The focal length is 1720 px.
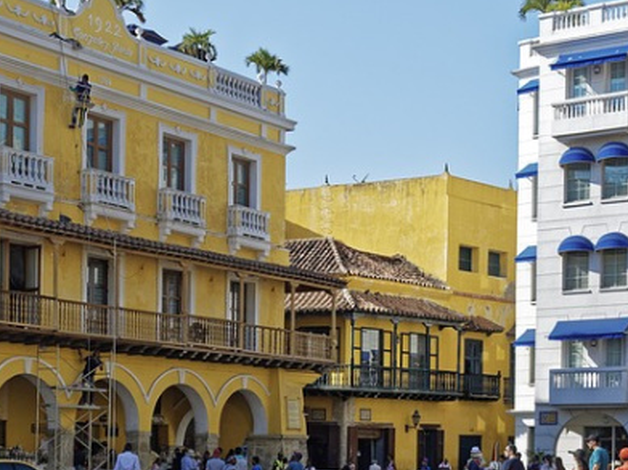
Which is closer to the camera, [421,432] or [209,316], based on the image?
[209,316]

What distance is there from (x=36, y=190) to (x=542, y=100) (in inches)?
763

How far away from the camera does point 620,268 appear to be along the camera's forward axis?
5017cm

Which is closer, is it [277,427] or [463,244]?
[277,427]

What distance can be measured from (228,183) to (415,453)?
1524 centimetres

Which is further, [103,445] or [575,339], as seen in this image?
[575,339]

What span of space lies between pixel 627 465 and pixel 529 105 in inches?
1354

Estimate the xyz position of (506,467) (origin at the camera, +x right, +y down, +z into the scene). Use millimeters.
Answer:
(3192, 3876, 29166)

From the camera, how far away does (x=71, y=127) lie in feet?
131

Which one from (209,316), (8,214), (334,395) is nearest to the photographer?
(8,214)

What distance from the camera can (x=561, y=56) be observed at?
2009 inches

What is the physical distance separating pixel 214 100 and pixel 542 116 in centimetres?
1189

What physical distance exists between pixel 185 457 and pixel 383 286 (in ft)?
53.5

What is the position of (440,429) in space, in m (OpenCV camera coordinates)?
(4.18, 6.43, 57.78)

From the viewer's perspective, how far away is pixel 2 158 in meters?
37.2

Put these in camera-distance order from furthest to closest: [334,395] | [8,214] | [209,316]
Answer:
[334,395]
[209,316]
[8,214]

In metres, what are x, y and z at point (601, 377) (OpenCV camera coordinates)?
(8.06, 4.01, 49.45)

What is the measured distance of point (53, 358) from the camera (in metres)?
38.6

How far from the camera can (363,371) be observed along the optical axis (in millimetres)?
53953

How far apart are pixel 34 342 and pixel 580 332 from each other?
1828cm

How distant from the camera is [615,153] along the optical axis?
49.8m

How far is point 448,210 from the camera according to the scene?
59.9 metres

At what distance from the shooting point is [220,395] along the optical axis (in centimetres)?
4418
